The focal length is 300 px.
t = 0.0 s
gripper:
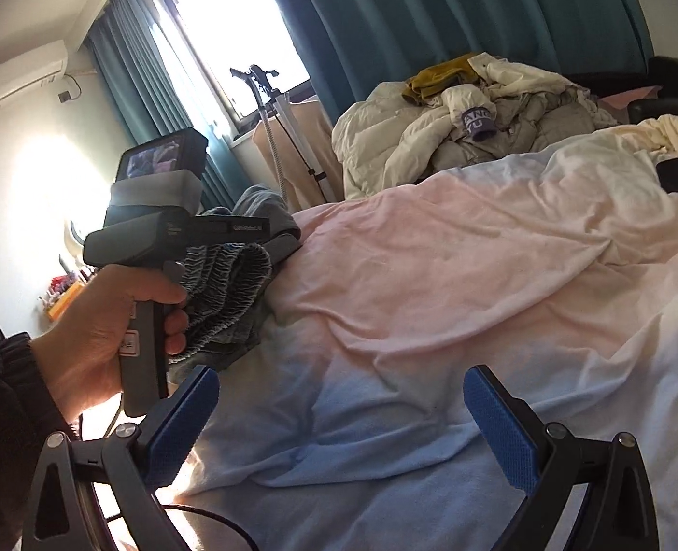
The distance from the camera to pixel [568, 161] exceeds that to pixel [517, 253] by 0.05 meters.
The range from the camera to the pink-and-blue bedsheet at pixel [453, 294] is 0.22 meters.
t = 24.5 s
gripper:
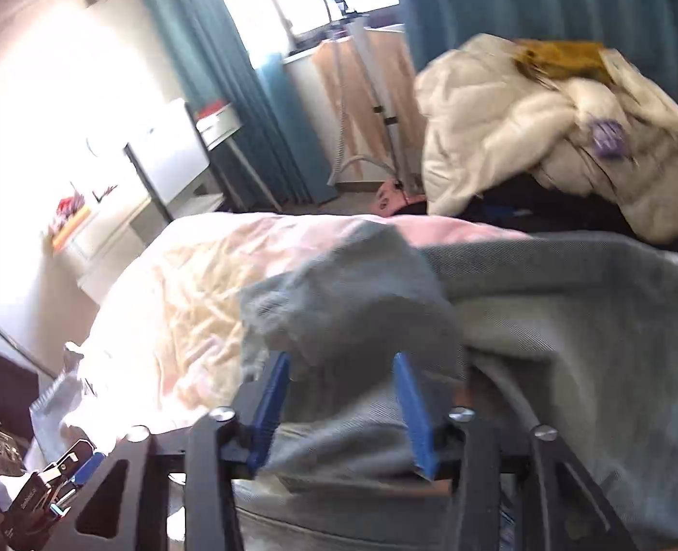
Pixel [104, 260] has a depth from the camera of 0.92 meters.
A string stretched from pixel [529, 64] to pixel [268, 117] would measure 1.21 meters.
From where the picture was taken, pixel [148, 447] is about 0.06 meters away.
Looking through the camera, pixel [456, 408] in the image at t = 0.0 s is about 0.16 meters away.
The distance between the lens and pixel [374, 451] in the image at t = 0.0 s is 0.16 meters.
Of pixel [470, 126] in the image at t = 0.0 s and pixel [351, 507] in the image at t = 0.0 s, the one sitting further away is pixel [470, 126] in the image at t = 0.0 s.
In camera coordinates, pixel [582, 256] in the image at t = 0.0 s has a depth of 0.18 meters.
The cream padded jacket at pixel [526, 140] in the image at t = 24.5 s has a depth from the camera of 0.51 meters.
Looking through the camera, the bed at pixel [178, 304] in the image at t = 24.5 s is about 0.39 meters away.
